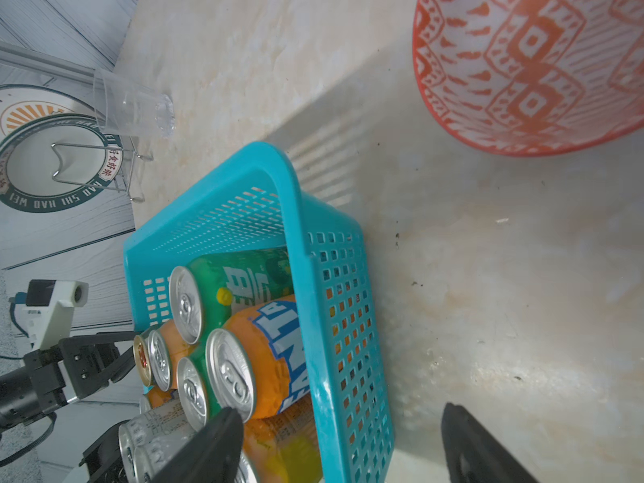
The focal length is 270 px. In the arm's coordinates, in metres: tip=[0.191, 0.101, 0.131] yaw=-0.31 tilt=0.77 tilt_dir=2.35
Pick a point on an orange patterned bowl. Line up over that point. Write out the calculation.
Orange patterned bowl: at (542, 77)
Going straight down, the gripper lands at: (459, 317)
Gap right in the picture ≈ 0.037 m
Gap up in the picture ≈ 0.128 m
Picture right, in the arm's axes = (cos(yaw), sin(yaw)) = (cos(-0.31), sin(-0.31)) = (0.952, -0.305)
Picture up, in the arm's axes = (-sin(yaw), cos(yaw)) = (0.305, 0.952)
Move = gap right * picture right + gap up * picture up = 0.037 * (0.952, -0.305) + 0.128 * (0.305, 0.952) = (0.074, 0.111) m
Target = tip + move = (0.191, 0.101) + (0.074, 0.111) = (0.265, 0.212) m
Distance to move = sqrt(0.074^2 + 0.111^2) = 0.133 m
Lined up to begin with (within 0.02 m)? 0.133 >= 0.02, so no
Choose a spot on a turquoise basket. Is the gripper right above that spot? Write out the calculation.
Turquoise basket: at (244, 208)
Going straight down, the gripper lands at: (459, 317)
Gap right in the picture ≈ -0.133 m
Gap up in the picture ≈ 0.068 m
Picture right, in the arm's axes = (cos(yaw), sin(yaw)) = (cos(-0.31), sin(-0.31)) = (0.952, -0.305)
Picture up, in the arm's axes = (-sin(yaw), cos(yaw)) = (0.305, 0.952)
Move = gap right * picture right + gap up * picture up = -0.133 * (0.952, -0.305) + 0.068 * (0.305, 0.952) = (-0.106, 0.105) m
Target = tip + move = (0.191, 0.101) + (-0.106, 0.105) = (0.085, 0.206) m
Distance to move = sqrt((-0.106)^2 + 0.105^2) = 0.149 m
Lined up (within 0.02 m)? 0.149 >= 0.02, so no
